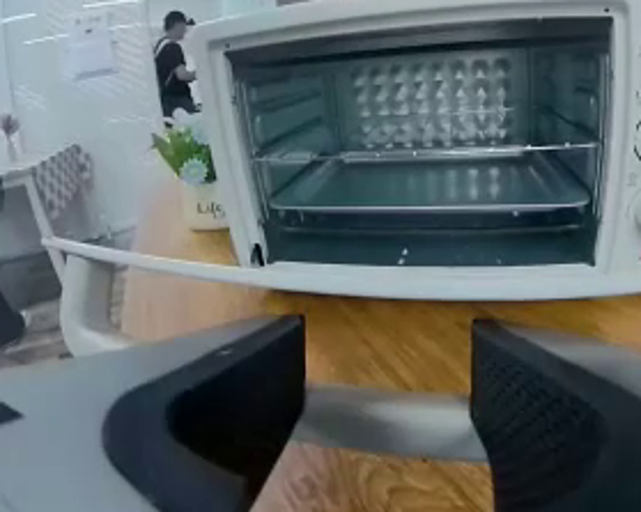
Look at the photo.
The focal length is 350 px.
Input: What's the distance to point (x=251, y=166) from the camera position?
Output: approx. 13.0 in
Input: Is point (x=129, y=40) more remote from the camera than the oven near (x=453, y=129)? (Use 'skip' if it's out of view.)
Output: yes
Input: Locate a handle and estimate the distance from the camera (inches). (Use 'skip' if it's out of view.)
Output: (x=419, y=281), 12.3 in
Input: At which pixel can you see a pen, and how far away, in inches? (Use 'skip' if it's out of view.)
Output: skip
